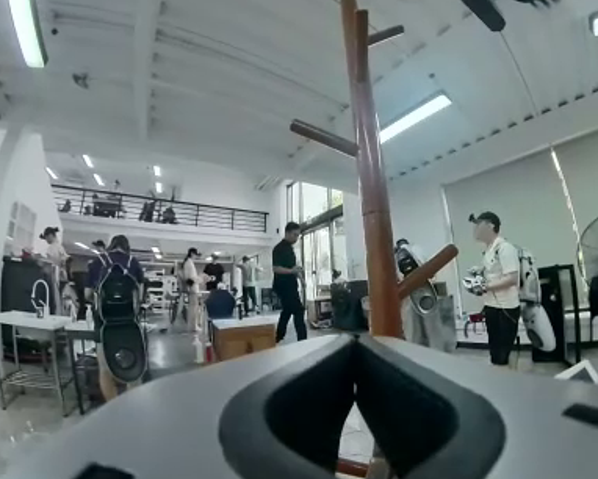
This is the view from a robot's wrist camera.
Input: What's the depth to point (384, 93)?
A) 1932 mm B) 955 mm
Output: A) 1932 mm
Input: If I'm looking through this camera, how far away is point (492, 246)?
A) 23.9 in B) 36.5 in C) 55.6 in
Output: C) 55.6 in
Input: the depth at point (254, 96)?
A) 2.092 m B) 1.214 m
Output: A) 2.092 m
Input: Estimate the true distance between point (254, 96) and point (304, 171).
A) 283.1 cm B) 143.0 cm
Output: B) 143.0 cm
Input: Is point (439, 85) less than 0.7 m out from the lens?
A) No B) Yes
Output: A) No
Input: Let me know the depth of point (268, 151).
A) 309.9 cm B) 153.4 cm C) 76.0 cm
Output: A) 309.9 cm
